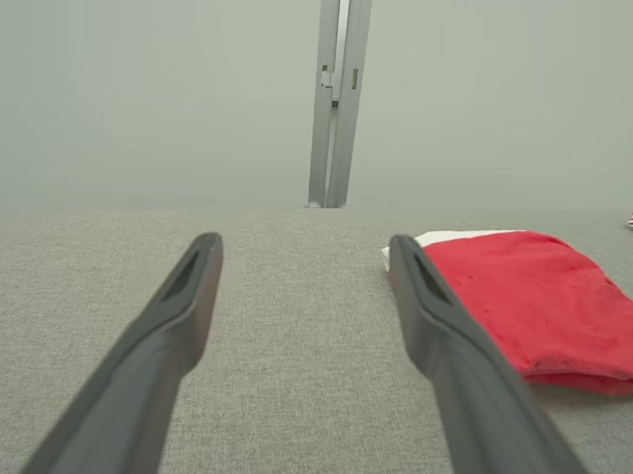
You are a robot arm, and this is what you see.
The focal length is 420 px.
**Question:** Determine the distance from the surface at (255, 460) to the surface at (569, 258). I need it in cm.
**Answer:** It's about 28.6 centimeters.

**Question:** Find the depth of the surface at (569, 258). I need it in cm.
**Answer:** Close to 34.4 centimeters.

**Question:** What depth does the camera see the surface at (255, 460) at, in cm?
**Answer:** I'd estimate 22.0 centimeters.

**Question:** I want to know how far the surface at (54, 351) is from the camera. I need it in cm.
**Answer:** 26.7 centimeters.

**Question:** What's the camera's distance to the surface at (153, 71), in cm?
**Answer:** I'd say 67.9 centimeters.

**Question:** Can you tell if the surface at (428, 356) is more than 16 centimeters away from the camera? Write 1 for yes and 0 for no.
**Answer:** 0

